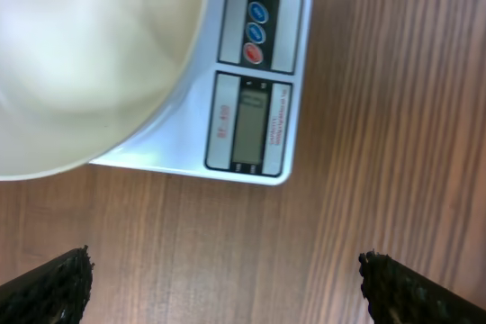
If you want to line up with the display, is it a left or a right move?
Right
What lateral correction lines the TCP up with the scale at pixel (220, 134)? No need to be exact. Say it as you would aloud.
Left: one centimetre
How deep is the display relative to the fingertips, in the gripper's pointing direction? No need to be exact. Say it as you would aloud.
Twelve centimetres
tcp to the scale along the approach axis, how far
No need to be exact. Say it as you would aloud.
Twelve centimetres
